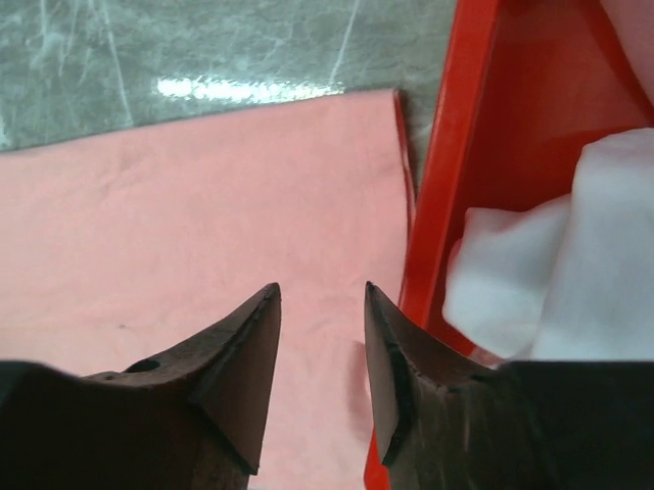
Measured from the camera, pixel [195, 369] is 3 inches away.
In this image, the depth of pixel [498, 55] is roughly 8 inches.
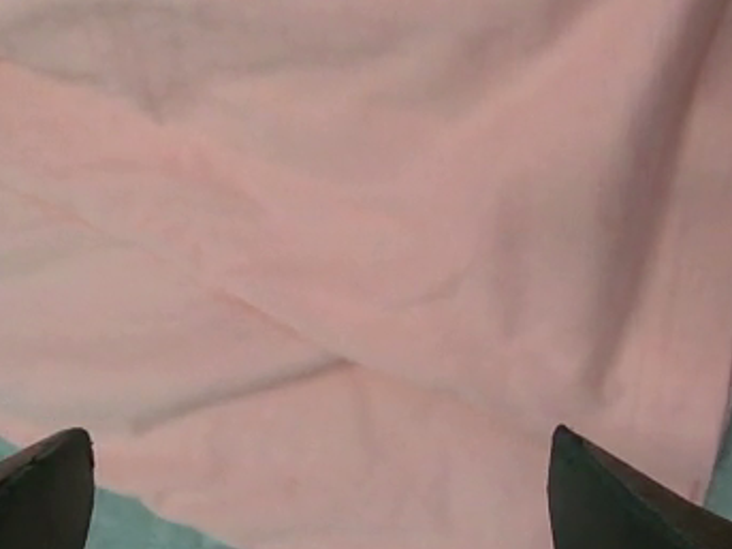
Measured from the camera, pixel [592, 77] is 10 inches away.
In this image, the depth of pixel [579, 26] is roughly 10 inches.
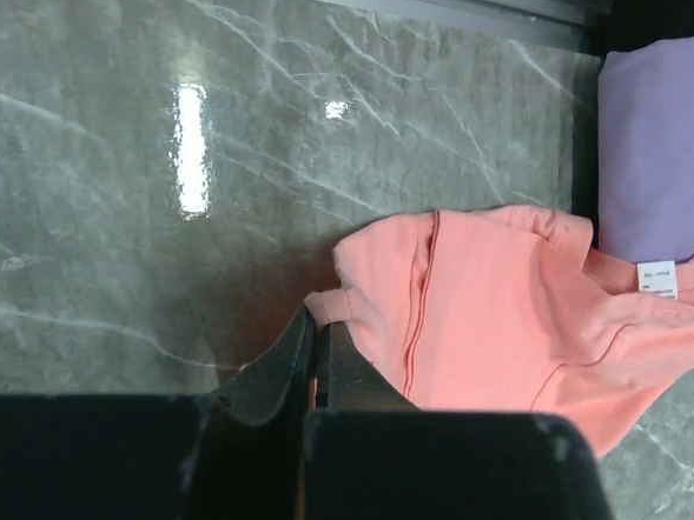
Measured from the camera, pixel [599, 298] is 11 inches away.
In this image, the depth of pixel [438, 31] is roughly 10 inches.
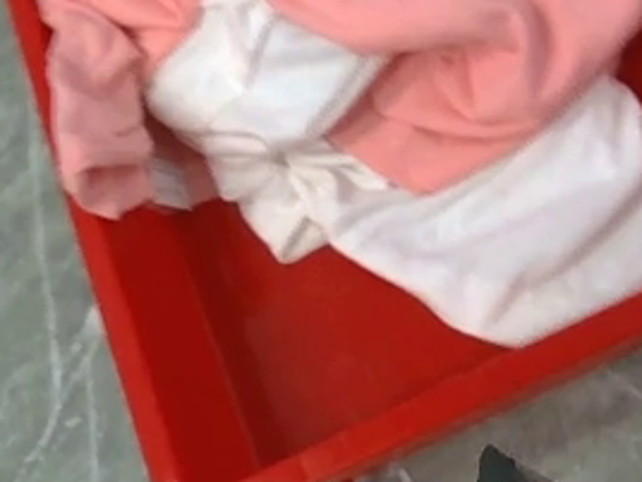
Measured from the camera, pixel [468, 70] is 16 inches away.
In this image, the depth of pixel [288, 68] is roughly 17 inches.
